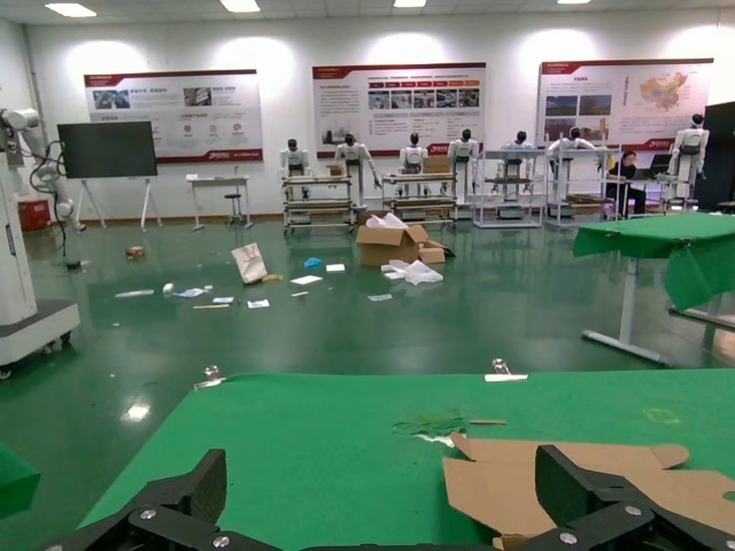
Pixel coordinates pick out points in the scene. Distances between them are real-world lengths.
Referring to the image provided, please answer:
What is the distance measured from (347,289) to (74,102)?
4779mm

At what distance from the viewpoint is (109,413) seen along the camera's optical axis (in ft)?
6.69

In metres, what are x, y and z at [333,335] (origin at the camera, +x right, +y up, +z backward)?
(-0.193, -0.392, -2.836)

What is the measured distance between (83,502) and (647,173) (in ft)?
21.53

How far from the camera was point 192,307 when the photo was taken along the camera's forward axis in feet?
11.32

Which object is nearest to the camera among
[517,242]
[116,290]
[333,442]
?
[333,442]

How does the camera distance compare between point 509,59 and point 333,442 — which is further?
point 509,59

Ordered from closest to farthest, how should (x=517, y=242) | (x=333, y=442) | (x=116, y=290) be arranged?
(x=333, y=442) < (x=116, y=290) < (x=517, y=242)

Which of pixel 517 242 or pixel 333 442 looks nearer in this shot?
pixel 333 442

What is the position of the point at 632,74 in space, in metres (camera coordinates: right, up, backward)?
(3.443, 2.563, -5.729)

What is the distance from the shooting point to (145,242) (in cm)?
558.6

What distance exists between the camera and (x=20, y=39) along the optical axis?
18.261 ft

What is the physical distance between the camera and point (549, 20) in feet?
18.69

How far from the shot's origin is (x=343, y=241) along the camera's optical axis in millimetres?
5441

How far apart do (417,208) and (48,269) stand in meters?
4.16

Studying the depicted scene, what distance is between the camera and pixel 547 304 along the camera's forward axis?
3.33m

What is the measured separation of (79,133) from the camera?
5765 mm

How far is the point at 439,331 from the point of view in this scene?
289.5cm

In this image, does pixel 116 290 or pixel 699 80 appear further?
pixel 699 80

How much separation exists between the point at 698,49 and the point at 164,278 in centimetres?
686.9

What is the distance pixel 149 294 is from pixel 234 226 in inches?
103.10

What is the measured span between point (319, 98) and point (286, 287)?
3144 millimetres

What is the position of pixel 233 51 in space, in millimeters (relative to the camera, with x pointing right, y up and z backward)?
(-1664, 2831, -5697)
